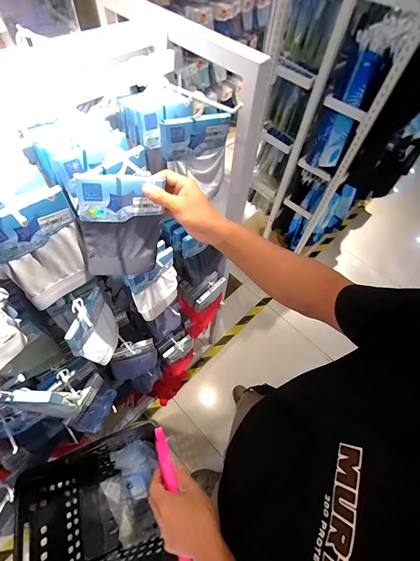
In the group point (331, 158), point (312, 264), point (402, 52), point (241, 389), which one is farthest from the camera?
point (241, 389)

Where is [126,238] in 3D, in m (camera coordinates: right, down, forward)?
(-0.143, -0.072, 0.453)

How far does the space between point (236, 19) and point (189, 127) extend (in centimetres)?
247.1

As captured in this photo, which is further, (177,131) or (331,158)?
(331,158)

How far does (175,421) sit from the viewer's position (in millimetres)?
1455

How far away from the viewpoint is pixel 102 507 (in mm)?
1223

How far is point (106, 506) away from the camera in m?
1.229

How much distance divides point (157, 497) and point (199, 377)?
1.177m

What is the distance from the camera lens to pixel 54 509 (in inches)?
41.19

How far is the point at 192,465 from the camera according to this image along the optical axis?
4.440ft

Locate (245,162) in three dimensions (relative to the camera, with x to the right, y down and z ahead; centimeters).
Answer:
(7.6, -25.5, 57.5)

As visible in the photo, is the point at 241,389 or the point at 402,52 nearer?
the point at 402,52

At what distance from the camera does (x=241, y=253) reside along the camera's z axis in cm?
42.9

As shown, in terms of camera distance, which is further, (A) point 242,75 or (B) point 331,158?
(B) point 331,158

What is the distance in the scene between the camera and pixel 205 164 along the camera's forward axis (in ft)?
1.787

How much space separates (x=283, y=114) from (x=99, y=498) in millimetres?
2080

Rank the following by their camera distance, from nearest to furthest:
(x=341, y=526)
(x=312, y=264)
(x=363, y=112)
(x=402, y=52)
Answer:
(x=341, y=526) < (x=312, y=264) < (x=402, y=52) < (x=363, y=112)

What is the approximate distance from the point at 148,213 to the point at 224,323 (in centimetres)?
138.8

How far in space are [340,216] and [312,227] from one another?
0.413 meters

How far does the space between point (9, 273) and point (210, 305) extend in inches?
24.62

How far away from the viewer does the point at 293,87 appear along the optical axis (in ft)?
3.940

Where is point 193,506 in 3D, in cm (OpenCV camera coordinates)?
(-2.6, 35.3, 41.4)

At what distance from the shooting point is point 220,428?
146.5 centimetres
